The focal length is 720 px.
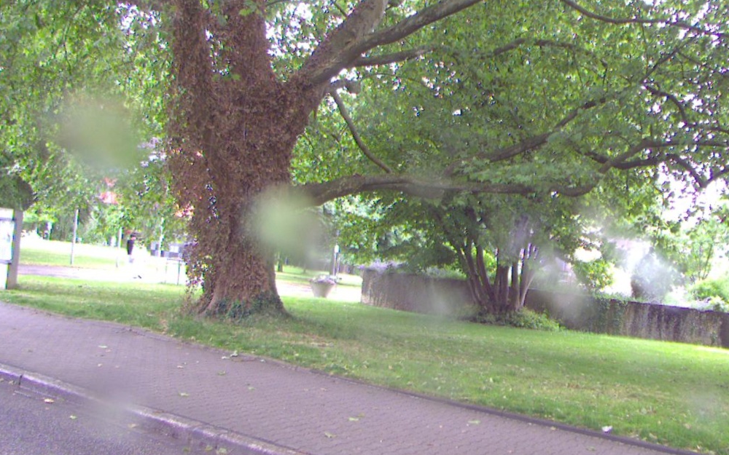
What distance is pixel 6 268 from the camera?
1737 cm

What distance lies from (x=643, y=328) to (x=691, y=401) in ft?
52.9

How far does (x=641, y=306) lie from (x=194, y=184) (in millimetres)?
17631

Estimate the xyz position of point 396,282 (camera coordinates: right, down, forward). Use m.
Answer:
(1.40, 2.19, 29.99)

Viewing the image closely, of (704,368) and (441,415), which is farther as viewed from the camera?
(704,368)

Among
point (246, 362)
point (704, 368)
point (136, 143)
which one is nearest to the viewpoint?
point (246, 362)

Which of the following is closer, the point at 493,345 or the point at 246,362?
the point at 246,362

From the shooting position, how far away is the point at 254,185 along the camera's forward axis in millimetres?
13810

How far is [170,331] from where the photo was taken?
1220 cm

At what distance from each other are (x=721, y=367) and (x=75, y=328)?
13.5 metres

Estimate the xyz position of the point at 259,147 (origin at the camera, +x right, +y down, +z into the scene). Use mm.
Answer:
(-1846, -1362, 13706)

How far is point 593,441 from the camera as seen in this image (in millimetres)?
6922

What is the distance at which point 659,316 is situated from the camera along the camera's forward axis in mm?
24282

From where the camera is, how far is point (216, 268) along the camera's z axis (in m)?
14.0

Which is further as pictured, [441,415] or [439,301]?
[439,301]

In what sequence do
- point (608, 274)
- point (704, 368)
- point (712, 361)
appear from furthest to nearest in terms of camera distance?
1. point (608, 274)
2. point (712, 361)
3. point (704, 368)

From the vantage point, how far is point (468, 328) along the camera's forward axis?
21826 millimetres

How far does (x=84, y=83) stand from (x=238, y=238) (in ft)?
29.1

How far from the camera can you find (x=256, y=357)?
1053 cm

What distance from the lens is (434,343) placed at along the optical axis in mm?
14944

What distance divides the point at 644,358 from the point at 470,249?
8.99 m

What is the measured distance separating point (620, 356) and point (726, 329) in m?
9.34

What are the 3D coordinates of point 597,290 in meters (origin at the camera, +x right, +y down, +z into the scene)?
(8.98, 2.27, 26.74)
